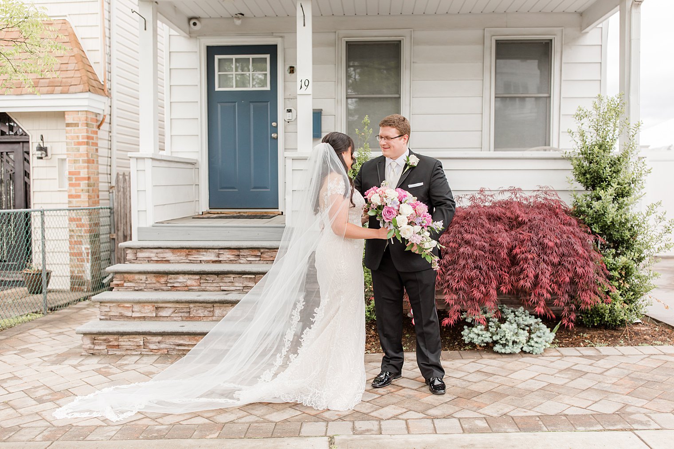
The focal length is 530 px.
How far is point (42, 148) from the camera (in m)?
8.03
